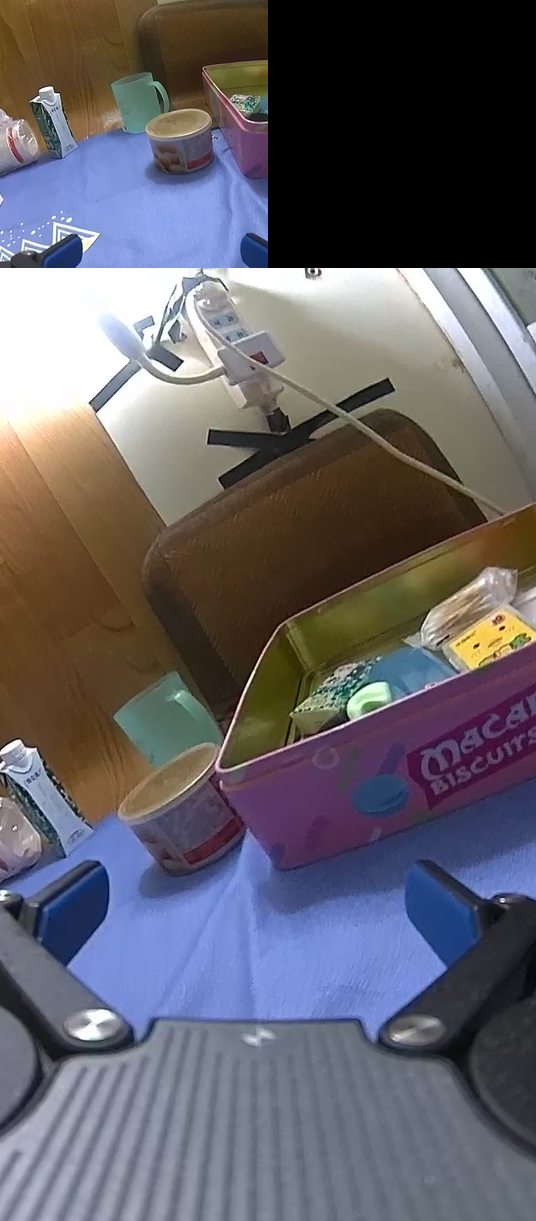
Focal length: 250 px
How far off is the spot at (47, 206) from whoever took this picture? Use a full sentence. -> Relative to the camera, the spot at (47, 206) sits at a depth of 312 mm.
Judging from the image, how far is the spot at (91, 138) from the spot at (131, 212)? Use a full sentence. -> The spot at (91, 138) and the spot at (131, 212) sit about 261 mm from each other.
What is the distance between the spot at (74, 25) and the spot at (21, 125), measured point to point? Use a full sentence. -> Between the spot at (74, 25) and the spot at (21, 125), the distance is 223 mm.
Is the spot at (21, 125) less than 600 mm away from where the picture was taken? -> Yes.
